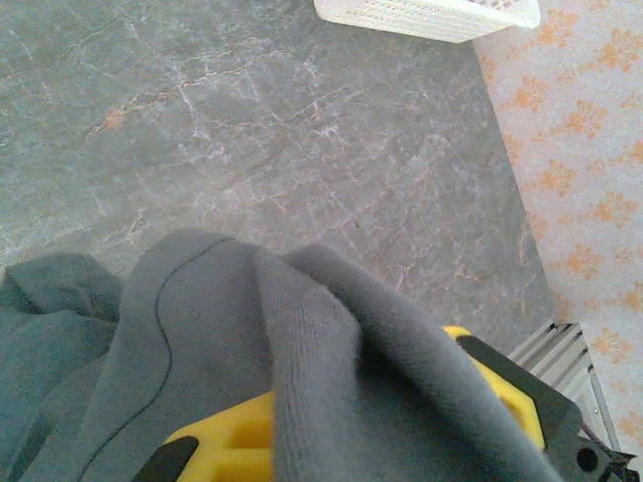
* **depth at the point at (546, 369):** 57.0 cm
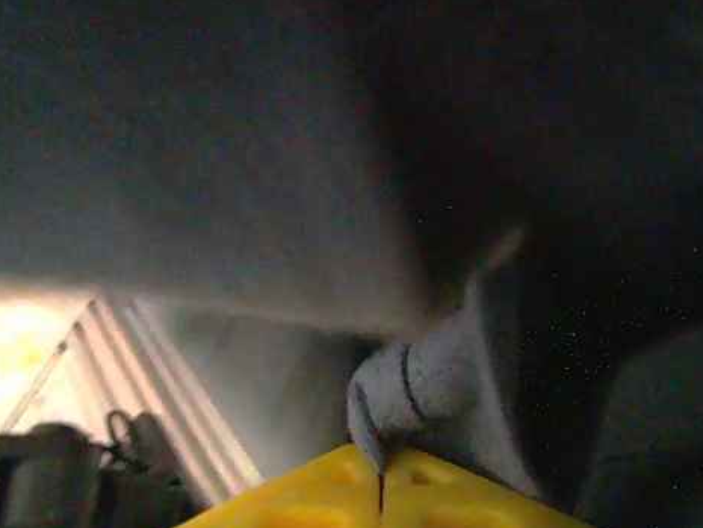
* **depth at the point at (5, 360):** 68.2 cm
